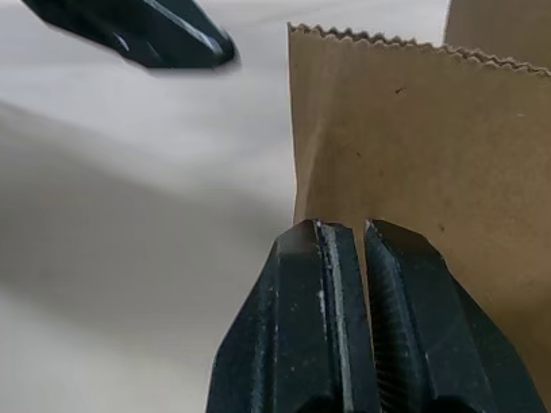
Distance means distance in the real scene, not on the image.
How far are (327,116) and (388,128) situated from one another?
12 millimetres

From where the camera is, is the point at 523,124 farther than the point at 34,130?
No

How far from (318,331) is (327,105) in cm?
4.6

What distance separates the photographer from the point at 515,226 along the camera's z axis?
8.5 centimetres

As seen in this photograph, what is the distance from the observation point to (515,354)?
2.53 inches

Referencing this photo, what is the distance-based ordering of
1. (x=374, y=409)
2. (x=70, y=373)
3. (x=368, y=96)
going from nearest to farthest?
(x=374, y=409)
(x=368, y=96)
(x=70, y=373)

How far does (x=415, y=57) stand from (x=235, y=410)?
56 mm

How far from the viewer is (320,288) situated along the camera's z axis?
0.07 metres

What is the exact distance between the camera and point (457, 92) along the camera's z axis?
0.08m

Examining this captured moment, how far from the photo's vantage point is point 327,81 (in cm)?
9.2

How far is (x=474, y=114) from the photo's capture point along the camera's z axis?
3.11 inches

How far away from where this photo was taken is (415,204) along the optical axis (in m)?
0.09

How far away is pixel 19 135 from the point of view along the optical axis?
0.24 m

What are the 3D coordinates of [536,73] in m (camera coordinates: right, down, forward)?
(0.036, -0.019, 0.072)

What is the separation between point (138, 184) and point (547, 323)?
0.17 meters

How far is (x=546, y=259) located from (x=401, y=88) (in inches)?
1.41

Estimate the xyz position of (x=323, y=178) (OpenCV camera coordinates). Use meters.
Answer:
(0.010, -0.006, 0.105)

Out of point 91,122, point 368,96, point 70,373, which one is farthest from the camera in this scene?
point 91,122

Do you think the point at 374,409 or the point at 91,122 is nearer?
the point at 374,409

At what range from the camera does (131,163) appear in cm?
22.5

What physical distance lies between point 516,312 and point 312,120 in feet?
0.16

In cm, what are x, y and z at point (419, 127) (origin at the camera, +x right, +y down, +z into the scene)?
(2.3, -1.3, 8.5)

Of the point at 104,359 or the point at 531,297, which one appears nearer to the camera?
the point at 531,297
